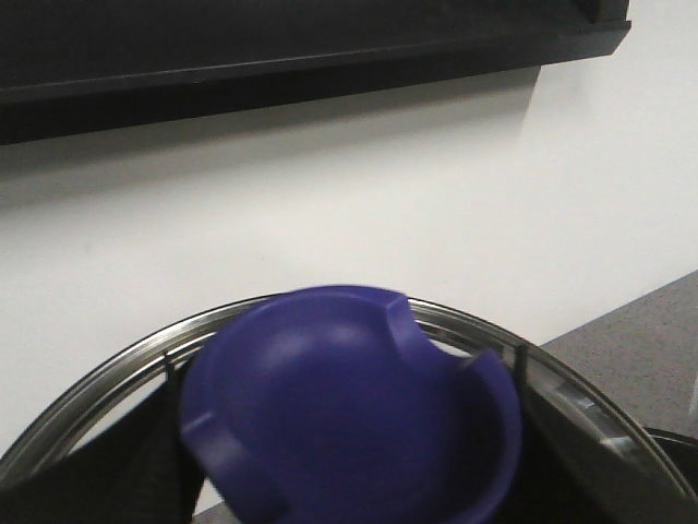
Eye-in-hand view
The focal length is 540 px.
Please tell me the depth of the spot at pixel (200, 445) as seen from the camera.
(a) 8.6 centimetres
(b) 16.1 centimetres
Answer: a
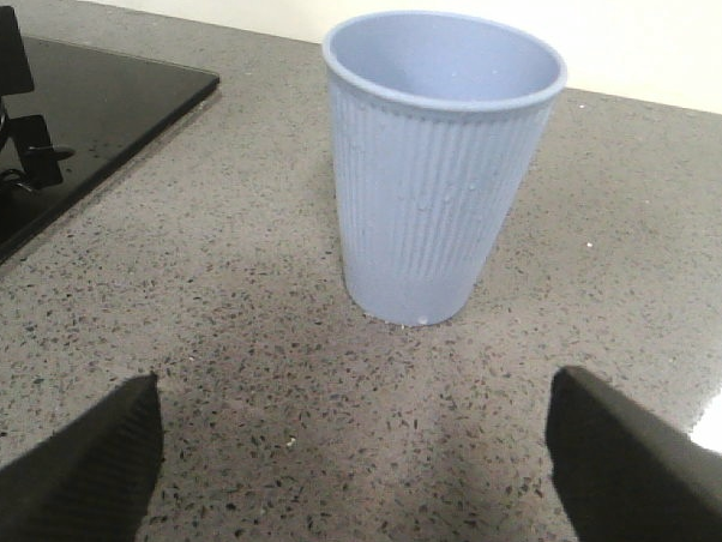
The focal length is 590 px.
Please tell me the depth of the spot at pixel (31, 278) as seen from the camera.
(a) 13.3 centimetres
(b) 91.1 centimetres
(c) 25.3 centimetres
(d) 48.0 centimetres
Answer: c
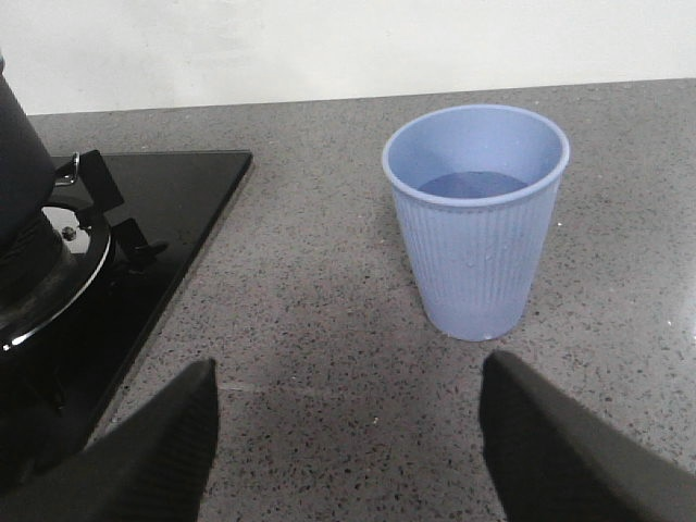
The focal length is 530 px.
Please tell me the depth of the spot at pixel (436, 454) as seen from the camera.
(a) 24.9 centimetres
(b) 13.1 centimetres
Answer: a
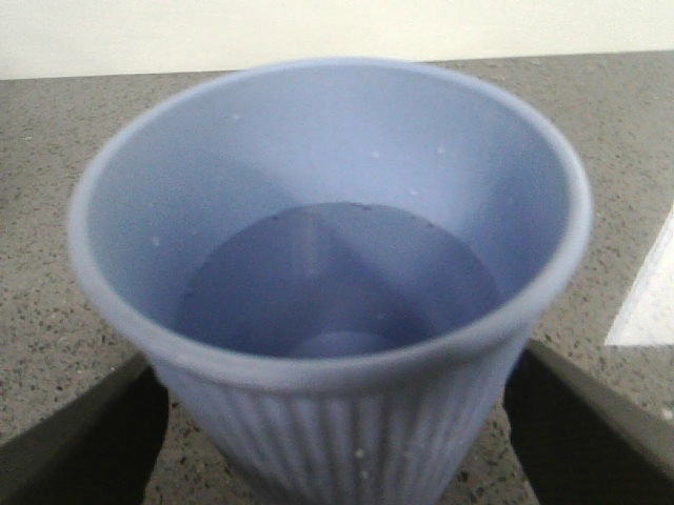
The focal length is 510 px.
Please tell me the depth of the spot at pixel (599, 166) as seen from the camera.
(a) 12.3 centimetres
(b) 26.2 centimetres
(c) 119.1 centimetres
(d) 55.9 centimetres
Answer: b
